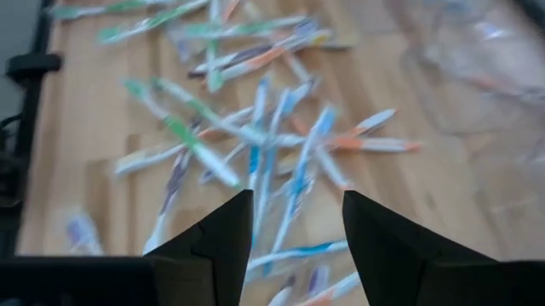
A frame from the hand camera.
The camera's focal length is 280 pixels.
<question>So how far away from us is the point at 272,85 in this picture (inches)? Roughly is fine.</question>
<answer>13 inches.</answer>
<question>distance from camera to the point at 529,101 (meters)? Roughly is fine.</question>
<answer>0.38 meters.</answer>
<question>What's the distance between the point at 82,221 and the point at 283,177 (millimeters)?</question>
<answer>201 millimeters.</answer>
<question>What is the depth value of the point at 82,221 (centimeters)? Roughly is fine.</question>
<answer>26 centimeters.</answer>
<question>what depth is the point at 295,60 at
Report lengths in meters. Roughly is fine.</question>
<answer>0.37 meters.</answer>
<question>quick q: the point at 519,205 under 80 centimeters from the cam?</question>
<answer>Yes.</answer>
